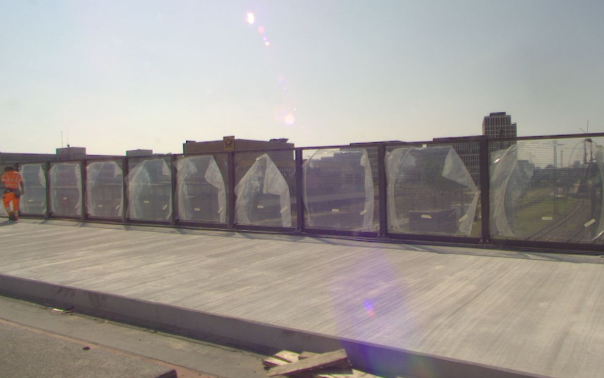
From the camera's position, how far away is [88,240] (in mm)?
10911

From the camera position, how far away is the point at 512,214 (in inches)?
333

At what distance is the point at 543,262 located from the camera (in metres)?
7.16

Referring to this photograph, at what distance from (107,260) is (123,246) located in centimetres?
154

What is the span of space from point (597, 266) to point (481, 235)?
7.57 feet

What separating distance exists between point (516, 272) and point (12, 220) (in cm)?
1490

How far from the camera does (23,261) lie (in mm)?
8575

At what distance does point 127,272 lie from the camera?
24.3ft

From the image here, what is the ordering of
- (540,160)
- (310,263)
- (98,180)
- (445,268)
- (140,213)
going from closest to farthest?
(445,268), (310,263), (540,160), (140,213), (98,180)

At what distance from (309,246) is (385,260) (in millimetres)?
1877

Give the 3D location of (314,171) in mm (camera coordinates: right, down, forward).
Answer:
(271, -356, 10801)

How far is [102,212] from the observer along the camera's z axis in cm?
1517

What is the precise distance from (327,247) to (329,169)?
2.20 m

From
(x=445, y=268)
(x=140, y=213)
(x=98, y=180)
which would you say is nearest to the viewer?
(x=445, y=268)

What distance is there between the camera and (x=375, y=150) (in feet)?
32.6

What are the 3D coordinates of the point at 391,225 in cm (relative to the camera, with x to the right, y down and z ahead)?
(175, 69, 971)

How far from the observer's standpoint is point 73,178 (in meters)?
17.7

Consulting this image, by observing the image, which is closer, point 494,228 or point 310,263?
point 310,263

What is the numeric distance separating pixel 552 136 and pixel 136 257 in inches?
285

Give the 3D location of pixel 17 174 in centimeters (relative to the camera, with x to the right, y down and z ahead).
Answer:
(-904, -45, 1624)

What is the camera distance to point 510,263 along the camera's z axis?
7.19m

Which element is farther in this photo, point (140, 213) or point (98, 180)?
point (98, 180)
